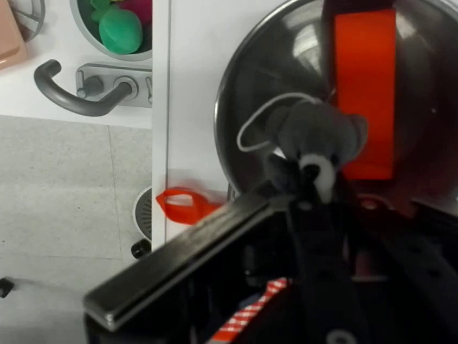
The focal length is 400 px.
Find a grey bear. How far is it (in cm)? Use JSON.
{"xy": [316, 129], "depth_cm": 15.2}
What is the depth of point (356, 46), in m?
0.190
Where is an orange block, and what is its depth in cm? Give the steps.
Location: (367, 89)
Opposite edges: (365, 11), (365, 179)
Size in the image = 179 - 11 = 168 px
Actual size ≈ 8.4 cm
Depth = focal length × actual size / size in the image = 400 × 8.4 / 168 = 20.0 cm
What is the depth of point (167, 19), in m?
0.210
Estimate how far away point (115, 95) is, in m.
0.541
